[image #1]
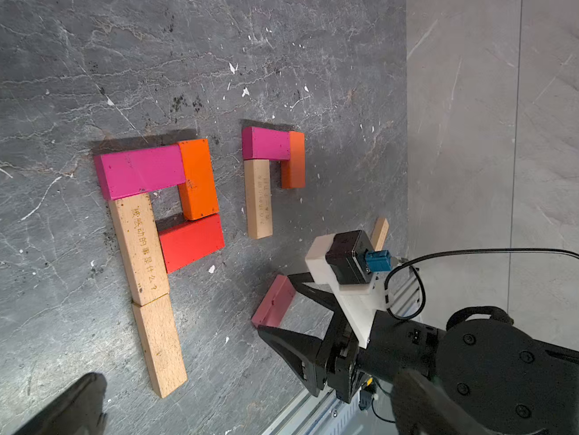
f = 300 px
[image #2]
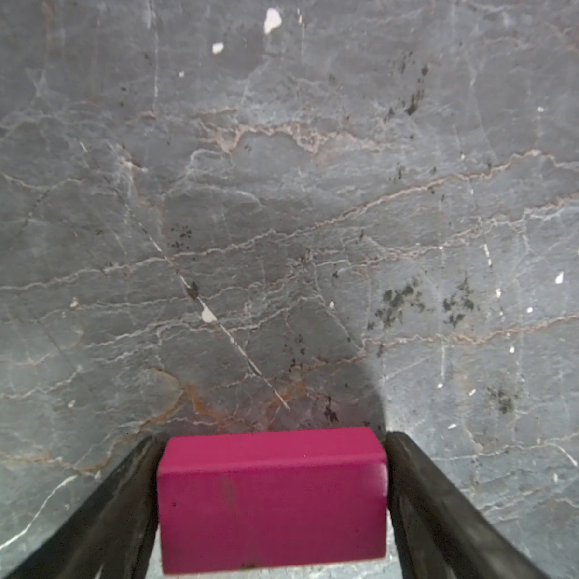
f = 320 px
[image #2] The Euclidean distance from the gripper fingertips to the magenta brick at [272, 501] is 0.013 m.
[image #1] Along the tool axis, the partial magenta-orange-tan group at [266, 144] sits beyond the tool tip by 0.237 m.
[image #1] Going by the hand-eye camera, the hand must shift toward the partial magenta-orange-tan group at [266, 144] up.
